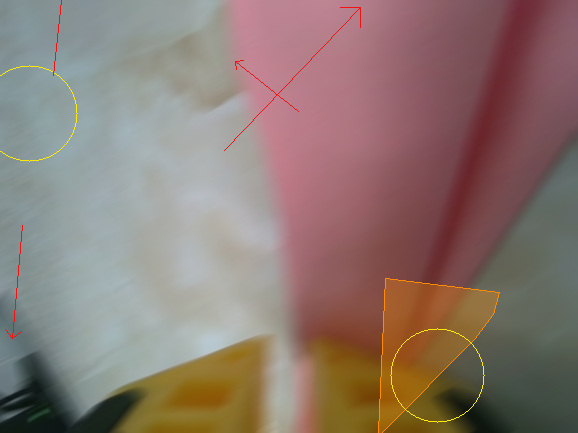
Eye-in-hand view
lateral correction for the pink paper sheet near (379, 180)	right
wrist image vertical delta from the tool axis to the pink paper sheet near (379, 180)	up by 2 inches
